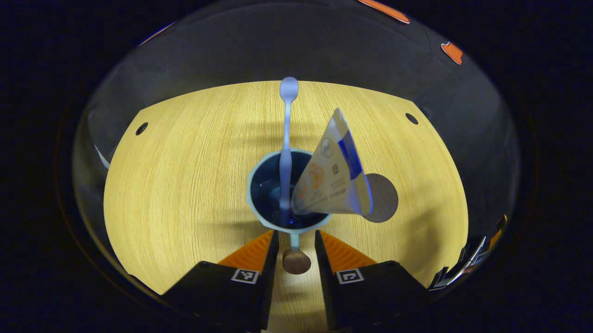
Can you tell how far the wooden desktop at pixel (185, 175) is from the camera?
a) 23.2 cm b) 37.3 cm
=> a)
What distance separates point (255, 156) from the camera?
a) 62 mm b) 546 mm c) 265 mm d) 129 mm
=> c)
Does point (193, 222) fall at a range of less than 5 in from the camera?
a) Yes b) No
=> b)
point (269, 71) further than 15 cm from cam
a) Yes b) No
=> a)
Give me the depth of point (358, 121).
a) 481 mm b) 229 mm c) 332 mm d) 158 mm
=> c)
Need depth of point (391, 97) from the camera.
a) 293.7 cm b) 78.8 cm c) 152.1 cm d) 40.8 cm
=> d)
